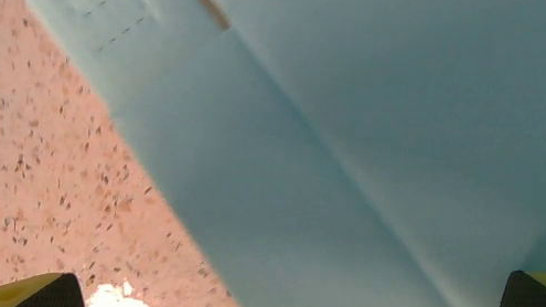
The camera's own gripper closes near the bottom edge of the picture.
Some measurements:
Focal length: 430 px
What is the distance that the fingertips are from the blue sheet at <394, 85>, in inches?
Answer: 2.2 in
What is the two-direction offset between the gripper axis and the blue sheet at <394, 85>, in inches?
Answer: right 1.0 in, up 1.4 in
